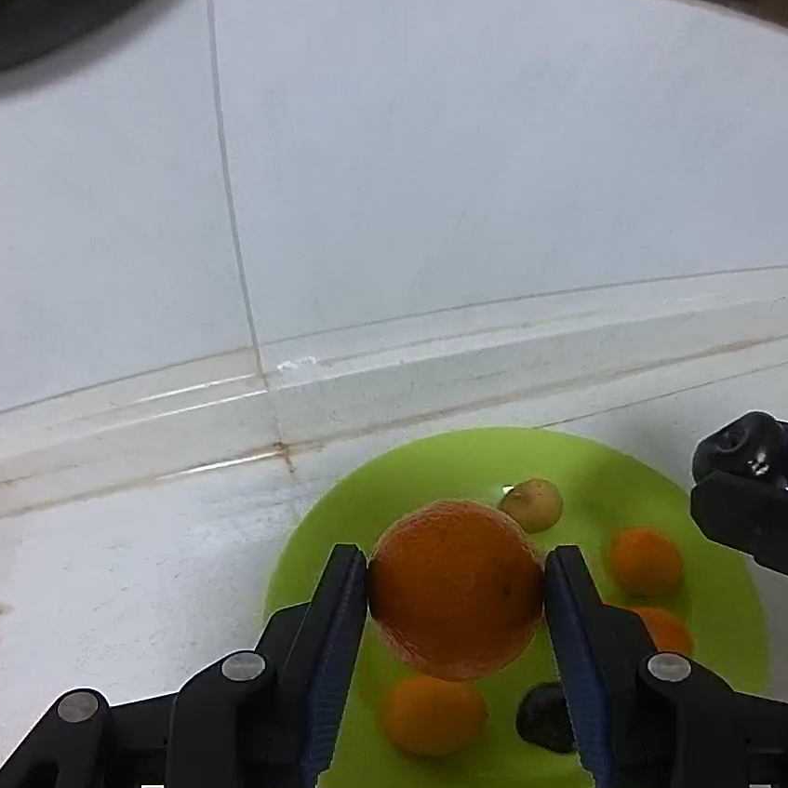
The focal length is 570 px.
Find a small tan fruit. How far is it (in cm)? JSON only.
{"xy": [532, 502], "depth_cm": 26.1}
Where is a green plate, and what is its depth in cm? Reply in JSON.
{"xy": [723, 603], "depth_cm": 23.2}
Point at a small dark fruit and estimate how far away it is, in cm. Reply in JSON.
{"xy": [546, 716], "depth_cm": 18.4}
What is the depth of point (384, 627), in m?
0.107
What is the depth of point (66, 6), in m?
0.128
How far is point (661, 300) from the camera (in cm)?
36.3
